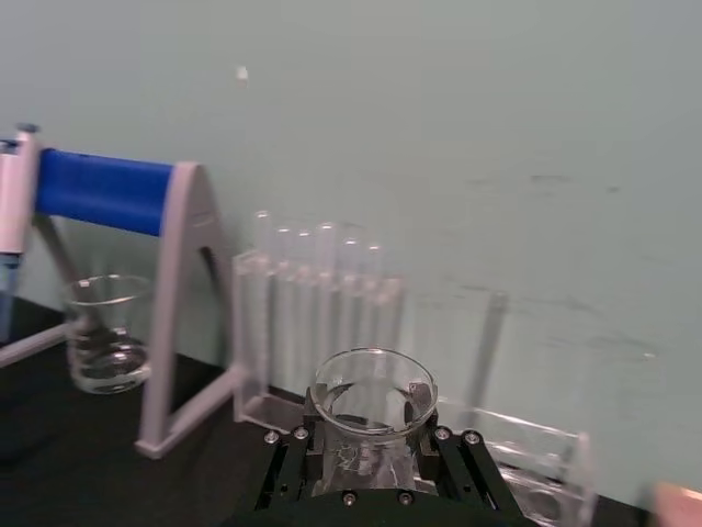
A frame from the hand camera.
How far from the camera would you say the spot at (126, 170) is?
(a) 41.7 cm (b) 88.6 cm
a
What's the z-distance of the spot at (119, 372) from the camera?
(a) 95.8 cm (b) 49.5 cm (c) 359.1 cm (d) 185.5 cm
b
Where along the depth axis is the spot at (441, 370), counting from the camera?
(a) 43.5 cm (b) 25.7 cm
a
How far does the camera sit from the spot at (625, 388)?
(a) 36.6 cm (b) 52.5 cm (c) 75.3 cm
a
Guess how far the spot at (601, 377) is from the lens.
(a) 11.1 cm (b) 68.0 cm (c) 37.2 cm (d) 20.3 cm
c
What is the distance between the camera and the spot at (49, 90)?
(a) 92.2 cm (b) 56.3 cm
b
